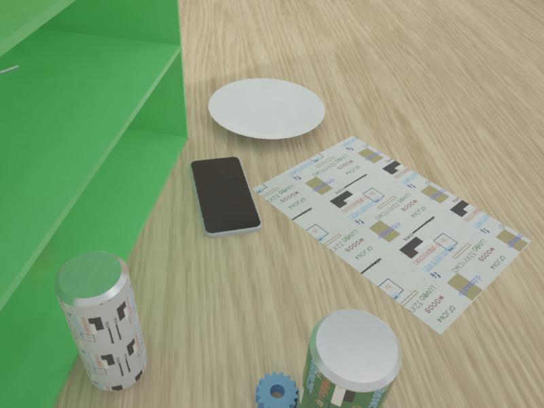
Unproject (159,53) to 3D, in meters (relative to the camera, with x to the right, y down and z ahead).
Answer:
(-0.142, -0.189, 0.601)

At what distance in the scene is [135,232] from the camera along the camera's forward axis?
565 mm

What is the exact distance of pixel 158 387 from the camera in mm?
433

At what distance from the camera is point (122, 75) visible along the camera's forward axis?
1.814 feet

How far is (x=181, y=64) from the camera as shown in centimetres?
64.0

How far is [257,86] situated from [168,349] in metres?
0.507

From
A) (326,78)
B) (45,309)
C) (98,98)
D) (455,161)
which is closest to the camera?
(45,309)

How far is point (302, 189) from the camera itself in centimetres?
65.3

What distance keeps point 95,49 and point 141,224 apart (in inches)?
9.04

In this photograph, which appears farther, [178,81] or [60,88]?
[178,81]

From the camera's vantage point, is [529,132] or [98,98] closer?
[98,98]

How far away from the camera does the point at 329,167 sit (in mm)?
693

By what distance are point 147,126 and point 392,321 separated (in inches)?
17.66

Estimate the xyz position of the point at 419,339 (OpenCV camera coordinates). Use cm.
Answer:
(15.1, 13.8, 48.7)

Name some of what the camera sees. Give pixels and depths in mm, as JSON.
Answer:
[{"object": "gear", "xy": [278, 386], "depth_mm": 430}, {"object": "phone", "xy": [224, 198], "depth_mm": 618}, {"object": "plate", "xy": [266, 108], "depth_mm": 798}]

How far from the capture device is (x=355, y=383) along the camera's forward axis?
31.8 centimetres

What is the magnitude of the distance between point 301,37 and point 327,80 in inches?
7.76

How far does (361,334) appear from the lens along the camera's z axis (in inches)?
13.59
